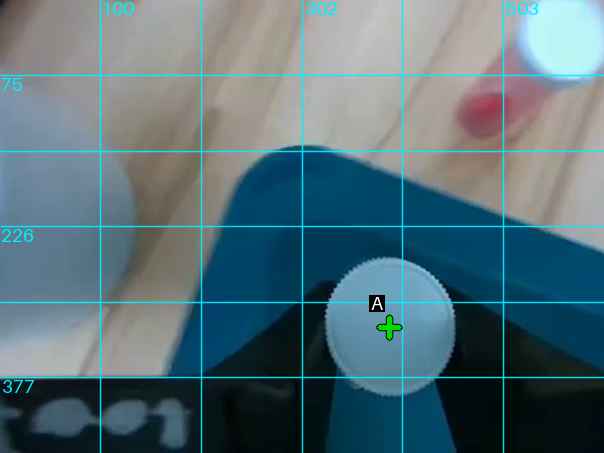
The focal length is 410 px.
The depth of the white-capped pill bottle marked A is 3.1 in.
